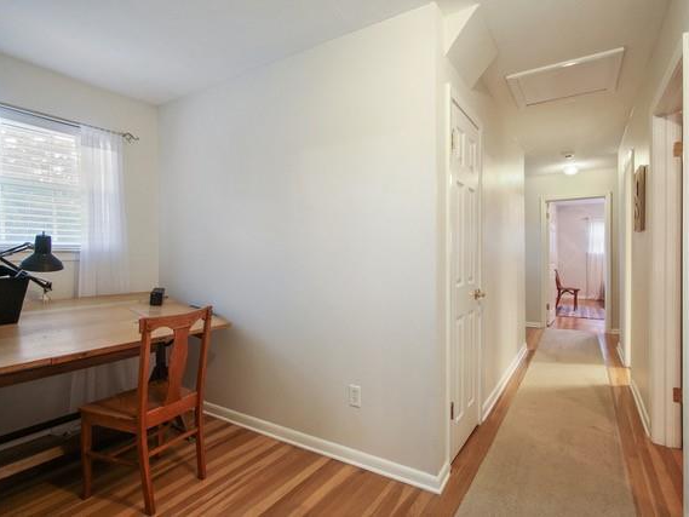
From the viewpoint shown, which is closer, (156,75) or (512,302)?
(156,75)

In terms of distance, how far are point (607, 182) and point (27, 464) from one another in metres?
6.87

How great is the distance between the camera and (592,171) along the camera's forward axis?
5.41 meters

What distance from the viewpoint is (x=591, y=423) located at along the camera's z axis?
99.3 inches

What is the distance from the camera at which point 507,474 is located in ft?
6.45

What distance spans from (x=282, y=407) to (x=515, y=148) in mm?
3435

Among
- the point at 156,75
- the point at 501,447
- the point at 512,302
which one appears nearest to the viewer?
the point at 501,447

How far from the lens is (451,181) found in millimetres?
1975

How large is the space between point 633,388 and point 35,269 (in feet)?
14.3

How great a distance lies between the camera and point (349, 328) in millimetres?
2108

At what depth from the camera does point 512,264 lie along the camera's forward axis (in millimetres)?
3613

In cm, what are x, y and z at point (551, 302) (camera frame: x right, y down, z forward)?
(368, 77, 630)

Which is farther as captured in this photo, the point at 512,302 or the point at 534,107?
the point at 512,302

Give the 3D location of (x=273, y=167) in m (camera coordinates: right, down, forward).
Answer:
(-0.47, -0.60, 2.44)

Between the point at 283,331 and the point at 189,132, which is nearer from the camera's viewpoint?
the point at 283,331

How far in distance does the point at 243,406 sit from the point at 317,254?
4.15 ft

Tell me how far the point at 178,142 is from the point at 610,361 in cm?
488

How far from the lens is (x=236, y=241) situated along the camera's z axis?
104 inches

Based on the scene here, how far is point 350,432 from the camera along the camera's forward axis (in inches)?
83.4

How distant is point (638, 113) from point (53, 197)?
172 inches

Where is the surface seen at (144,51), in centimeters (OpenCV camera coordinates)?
(-124, -129, 234)

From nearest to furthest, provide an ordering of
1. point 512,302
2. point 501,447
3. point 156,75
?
point 501,447 < point 156,75 < point 512,302

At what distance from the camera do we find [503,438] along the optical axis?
2351mm
